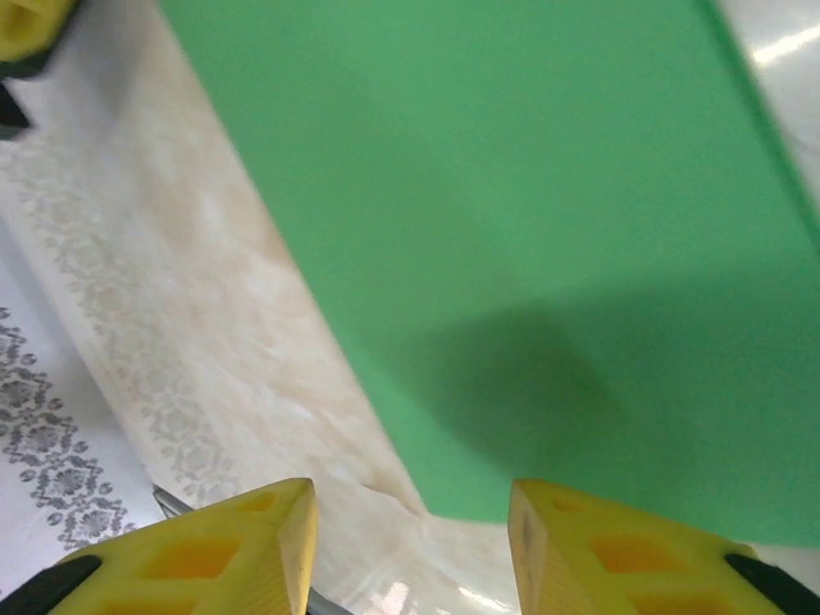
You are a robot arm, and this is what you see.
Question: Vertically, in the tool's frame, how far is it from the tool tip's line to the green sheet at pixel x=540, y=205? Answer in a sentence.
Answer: In the gripper frame, the green sheet's up/down displacement from the approach line is 5.4 cm up.

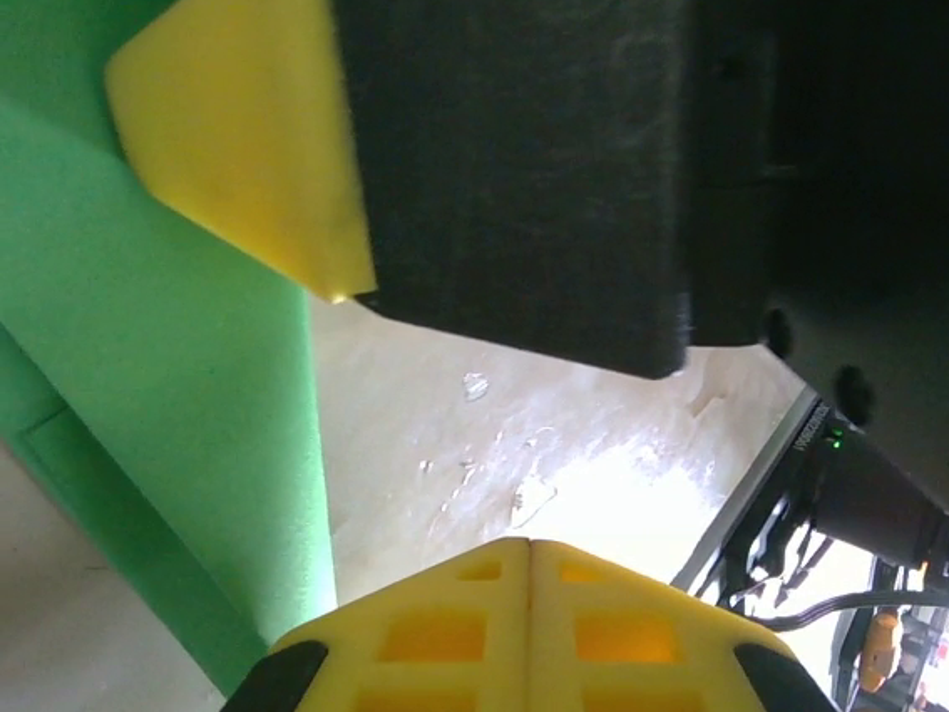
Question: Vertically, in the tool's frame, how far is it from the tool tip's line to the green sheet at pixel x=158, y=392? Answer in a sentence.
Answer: In the gripper frame, the green sheet's up/down displacement from the approach line is 2.4 cm up.

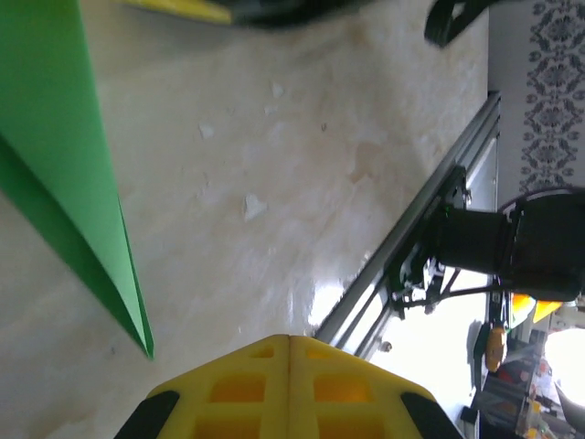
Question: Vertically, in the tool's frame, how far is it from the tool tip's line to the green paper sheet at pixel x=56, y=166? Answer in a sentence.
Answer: In the gripper frame, the green paper sheet's up/down displacement from the approach line is 4.0 cm up.

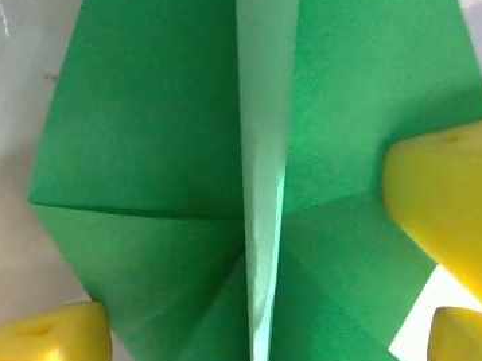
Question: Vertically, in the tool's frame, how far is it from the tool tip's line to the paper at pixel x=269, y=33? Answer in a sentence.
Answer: In the gripper frame, the paper at pixel x=269, y=33's up/down displacement from the approach line is 5.2 cm up.

